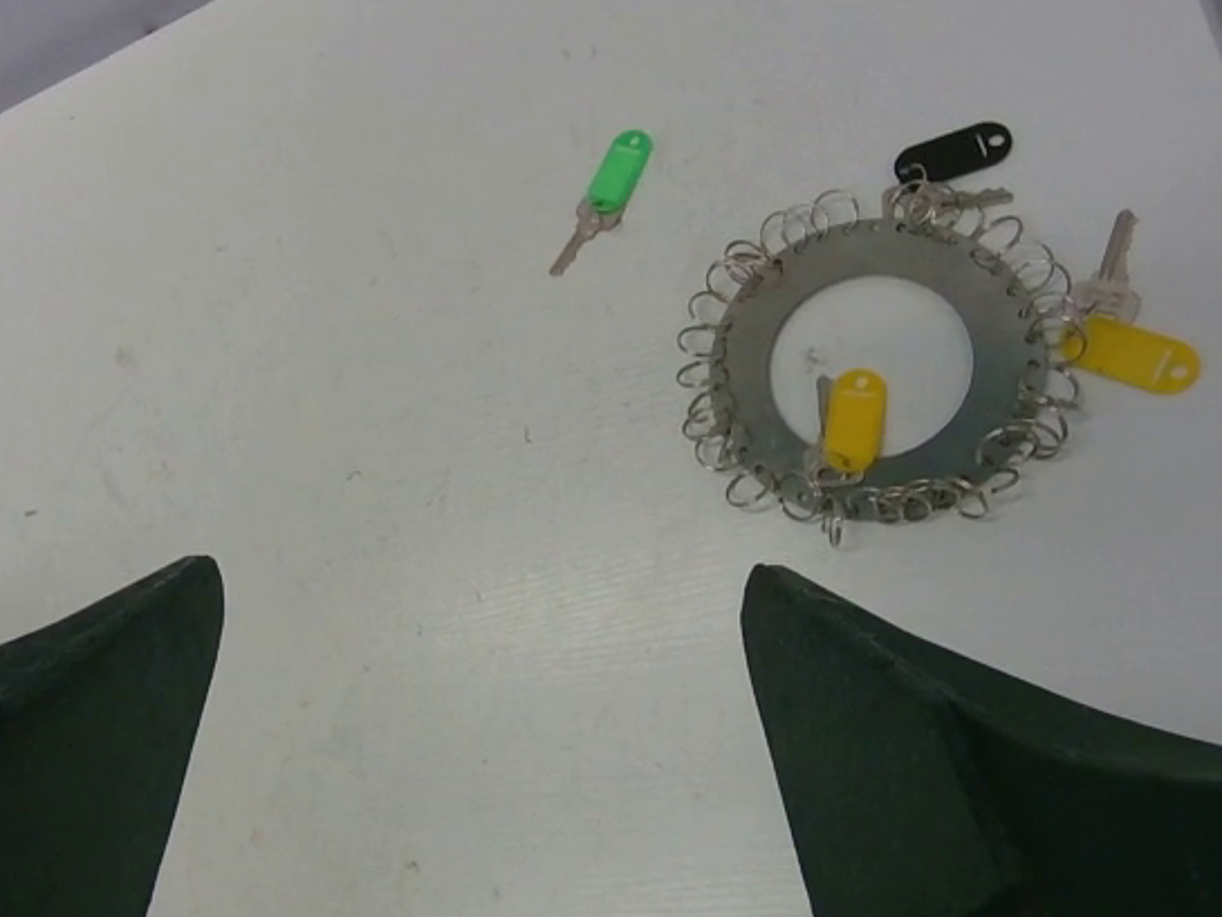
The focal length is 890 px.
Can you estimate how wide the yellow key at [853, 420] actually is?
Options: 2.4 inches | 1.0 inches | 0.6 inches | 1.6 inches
1.0 inches
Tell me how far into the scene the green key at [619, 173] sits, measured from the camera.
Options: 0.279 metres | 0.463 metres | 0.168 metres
0.463 metres
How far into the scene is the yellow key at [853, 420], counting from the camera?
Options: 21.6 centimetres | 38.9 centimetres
38.9 centimetres
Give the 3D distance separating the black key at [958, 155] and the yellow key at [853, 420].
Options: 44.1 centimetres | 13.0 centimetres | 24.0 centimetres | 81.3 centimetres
13.0 centimetres
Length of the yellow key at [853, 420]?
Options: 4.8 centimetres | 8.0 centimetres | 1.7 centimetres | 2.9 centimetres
4.8 centimetres
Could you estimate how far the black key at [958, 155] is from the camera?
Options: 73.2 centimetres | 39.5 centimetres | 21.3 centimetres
39.5 centimetres
